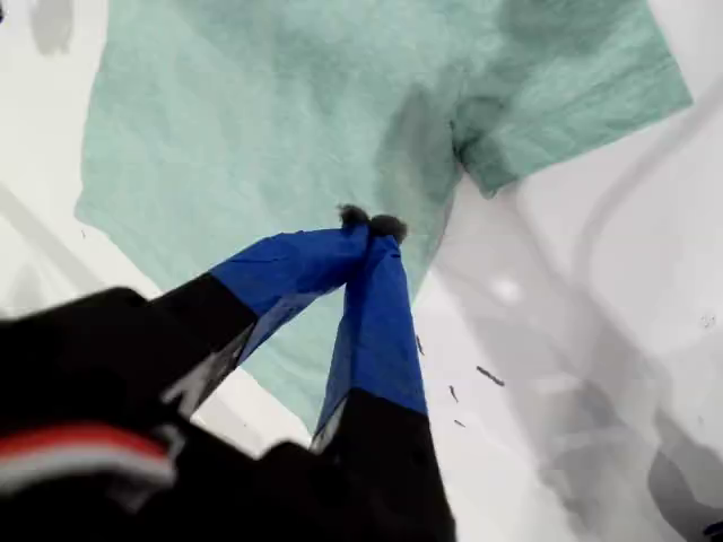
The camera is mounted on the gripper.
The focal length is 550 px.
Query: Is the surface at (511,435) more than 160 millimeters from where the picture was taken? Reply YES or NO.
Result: YES
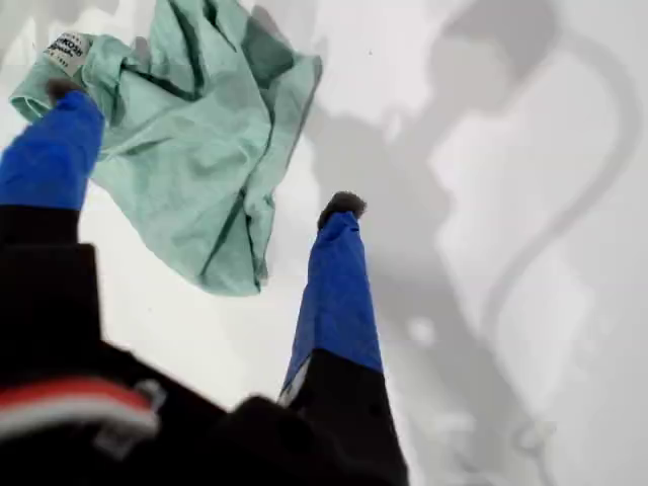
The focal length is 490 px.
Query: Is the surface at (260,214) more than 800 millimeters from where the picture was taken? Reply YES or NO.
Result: NO
